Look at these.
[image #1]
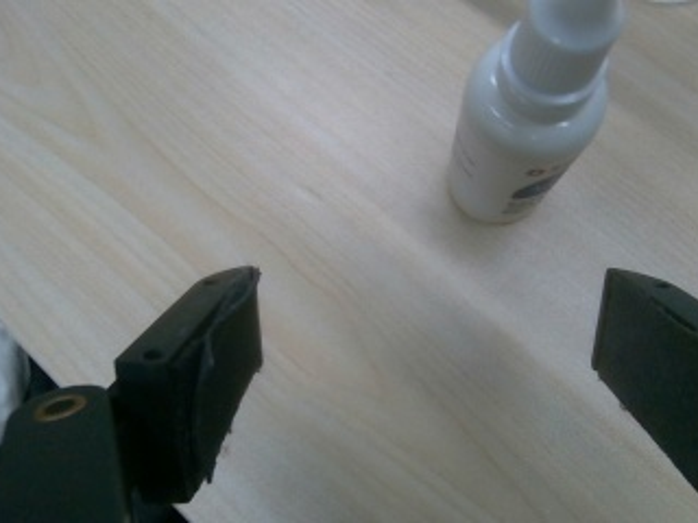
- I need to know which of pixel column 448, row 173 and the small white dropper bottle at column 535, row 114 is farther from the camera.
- Pixel column 448, row 173
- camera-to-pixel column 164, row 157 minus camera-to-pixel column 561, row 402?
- 30 millimetres
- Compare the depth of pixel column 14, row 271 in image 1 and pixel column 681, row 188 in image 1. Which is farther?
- Pixel column 14, row 271 in image 1
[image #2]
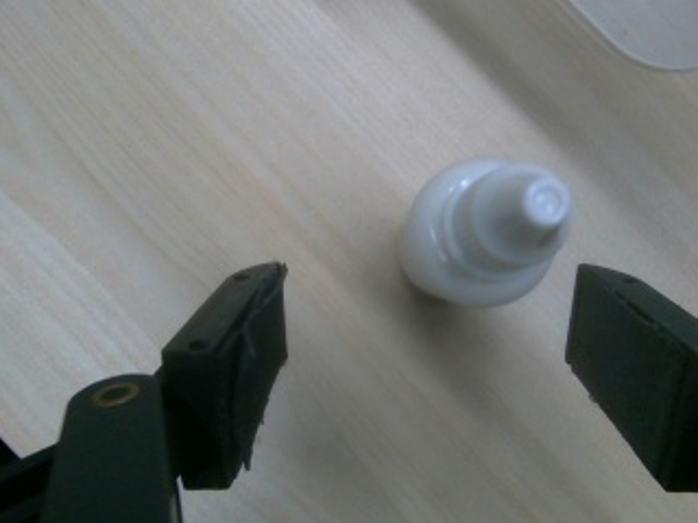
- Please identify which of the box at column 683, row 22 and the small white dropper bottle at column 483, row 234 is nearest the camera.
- The small white dropper bottle
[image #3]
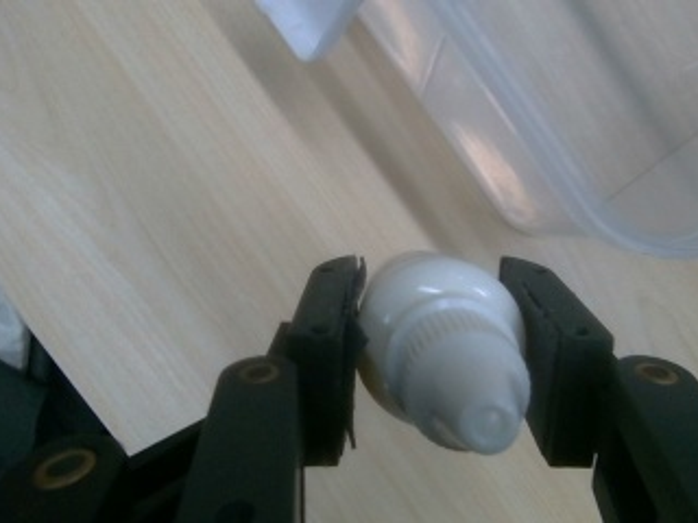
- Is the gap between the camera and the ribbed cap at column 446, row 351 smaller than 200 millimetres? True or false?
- True
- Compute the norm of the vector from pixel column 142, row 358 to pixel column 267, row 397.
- 198 millimetres
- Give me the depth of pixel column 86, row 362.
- 241 millimetres
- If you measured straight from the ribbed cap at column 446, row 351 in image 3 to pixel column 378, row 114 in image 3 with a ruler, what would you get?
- 178 millimetres
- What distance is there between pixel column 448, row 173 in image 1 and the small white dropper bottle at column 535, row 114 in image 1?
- 55 millimetres
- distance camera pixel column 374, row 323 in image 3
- 89 millimetres
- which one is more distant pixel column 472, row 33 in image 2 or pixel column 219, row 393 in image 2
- Pixel column 472, row 33 in image 2
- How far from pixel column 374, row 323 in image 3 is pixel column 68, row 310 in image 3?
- 206 millimetres
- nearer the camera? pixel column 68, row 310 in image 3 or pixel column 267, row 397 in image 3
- Pixel column 267, row 397 in image 3
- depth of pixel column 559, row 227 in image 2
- 61 millimetres
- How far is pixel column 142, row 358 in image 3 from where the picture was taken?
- 241 millimetres
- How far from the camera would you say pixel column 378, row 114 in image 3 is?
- 230 millimetres
